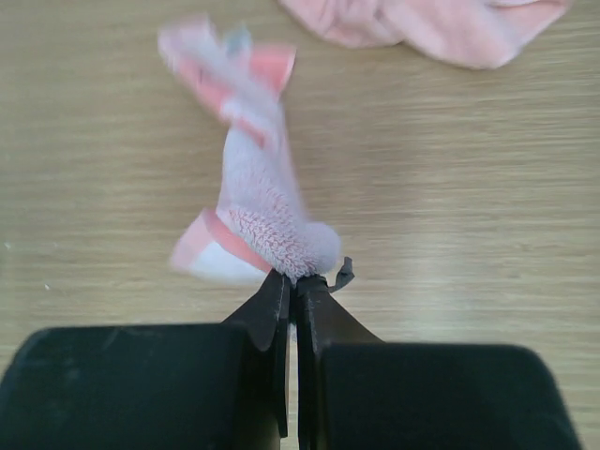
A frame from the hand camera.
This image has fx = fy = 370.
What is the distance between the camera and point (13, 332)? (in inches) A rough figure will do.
17 in.
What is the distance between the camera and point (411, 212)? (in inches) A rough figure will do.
16 in.
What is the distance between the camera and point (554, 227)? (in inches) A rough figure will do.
15 in.
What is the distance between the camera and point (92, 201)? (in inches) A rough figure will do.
17 in.
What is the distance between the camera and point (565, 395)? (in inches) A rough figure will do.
15 in.
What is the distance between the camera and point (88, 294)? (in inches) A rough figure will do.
17 in.
